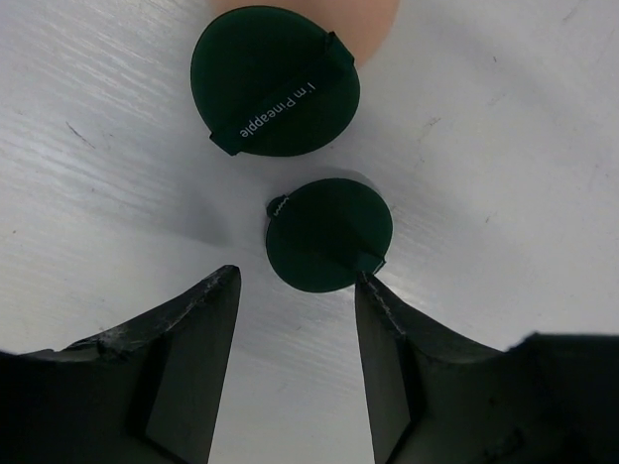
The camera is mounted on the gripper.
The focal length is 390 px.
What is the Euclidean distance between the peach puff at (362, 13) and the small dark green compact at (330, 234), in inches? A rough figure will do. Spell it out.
Three inches

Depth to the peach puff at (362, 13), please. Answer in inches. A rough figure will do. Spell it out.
Five inches

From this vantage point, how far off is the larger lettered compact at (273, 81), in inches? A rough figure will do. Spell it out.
Four inches

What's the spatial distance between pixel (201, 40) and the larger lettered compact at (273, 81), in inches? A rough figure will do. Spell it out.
One inch

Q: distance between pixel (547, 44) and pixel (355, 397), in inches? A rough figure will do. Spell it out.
Seven inches

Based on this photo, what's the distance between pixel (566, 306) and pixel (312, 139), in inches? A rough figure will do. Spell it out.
Seven inches

